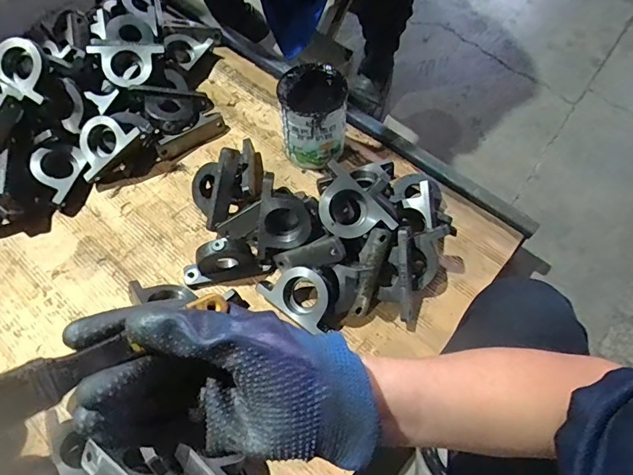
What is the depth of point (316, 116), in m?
0.779
